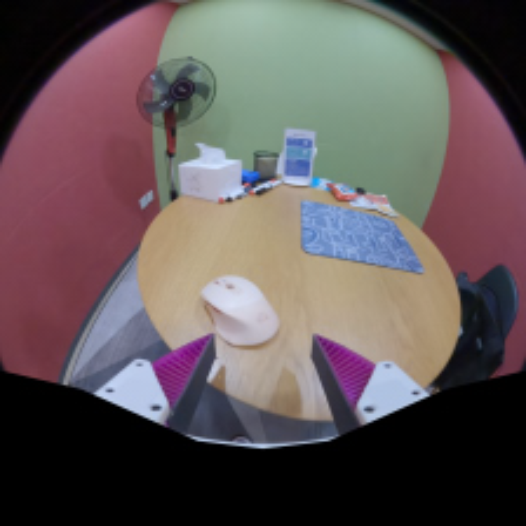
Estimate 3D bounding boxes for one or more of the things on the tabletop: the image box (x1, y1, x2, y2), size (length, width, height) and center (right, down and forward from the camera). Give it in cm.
1. white computer mouse: [202, 275, 279, 345], [9.3, 6.2, 4.3], [-3.0, 5.9, 23.8] cm

